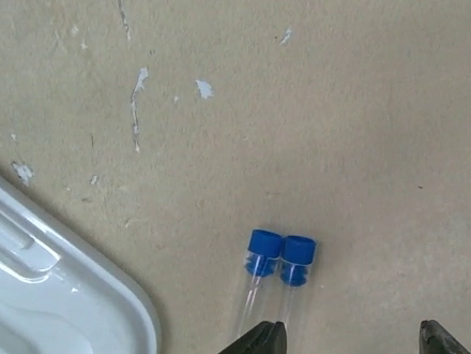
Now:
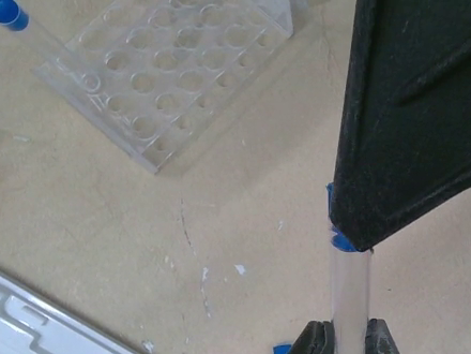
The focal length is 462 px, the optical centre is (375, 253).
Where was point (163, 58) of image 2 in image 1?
out of view
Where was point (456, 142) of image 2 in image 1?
moved
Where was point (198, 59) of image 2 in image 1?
out of view
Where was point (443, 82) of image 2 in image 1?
moved
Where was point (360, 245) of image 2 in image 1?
moved
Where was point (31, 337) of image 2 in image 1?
out of view
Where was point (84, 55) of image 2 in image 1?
out of view
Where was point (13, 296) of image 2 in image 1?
out of view
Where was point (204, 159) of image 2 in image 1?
out of view
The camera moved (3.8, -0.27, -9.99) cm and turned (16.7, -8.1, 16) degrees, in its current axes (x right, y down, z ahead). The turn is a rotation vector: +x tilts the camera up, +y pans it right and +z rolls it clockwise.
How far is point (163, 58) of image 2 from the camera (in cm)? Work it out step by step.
Same point in image 1: out of view, so can't triangulate
Depth ~ 29.6 cm
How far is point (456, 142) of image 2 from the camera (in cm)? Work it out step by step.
Same point in image 1: it moved, so can't triangulate
Depth ~ 9.8 cm
